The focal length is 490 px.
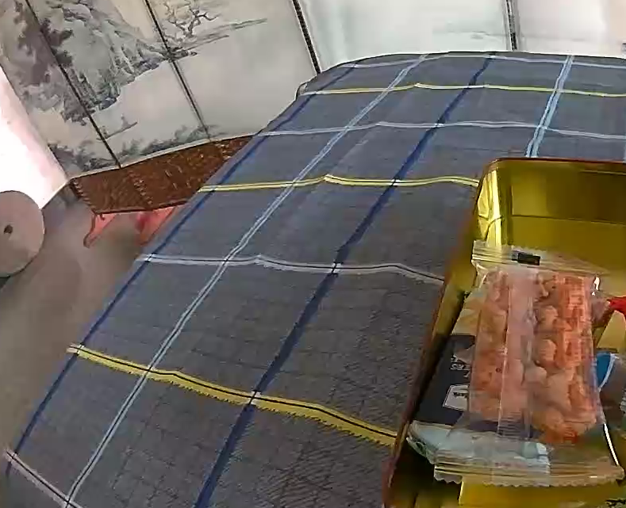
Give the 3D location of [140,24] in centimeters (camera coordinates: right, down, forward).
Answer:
(-57.5, -74.9, 137.6)

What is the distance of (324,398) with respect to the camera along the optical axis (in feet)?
0.833

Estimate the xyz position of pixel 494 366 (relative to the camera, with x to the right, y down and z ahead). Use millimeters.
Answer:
(59, 36, 148)

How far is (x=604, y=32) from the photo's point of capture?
864mm

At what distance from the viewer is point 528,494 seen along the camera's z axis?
16.0 centimetres

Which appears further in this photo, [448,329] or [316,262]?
[316,262]

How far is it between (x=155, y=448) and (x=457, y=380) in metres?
0.190

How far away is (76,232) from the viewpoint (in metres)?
2.485

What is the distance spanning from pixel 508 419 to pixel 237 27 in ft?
4.452

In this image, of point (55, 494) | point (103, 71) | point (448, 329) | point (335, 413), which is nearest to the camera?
point (448, 329)

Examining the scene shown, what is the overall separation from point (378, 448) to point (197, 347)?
0.158 m

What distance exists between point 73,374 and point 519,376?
1.165 feet

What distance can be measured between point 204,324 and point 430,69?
0.456 meters

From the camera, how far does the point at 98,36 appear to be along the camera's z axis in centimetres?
145.6

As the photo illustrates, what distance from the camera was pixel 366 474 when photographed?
213mm

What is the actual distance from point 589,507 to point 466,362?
86 mm

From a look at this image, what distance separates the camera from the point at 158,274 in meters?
0.426

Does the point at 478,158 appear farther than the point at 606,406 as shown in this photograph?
Yes

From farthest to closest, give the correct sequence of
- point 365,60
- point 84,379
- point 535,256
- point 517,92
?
point 365,60, point 517,92, point 84,379, point 535,256

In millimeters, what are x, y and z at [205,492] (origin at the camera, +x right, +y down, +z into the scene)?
(-63, 122, 236)

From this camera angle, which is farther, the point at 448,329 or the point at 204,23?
the point at 204,23

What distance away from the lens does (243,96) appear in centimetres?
143.3

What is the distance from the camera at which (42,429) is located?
333 millimetres
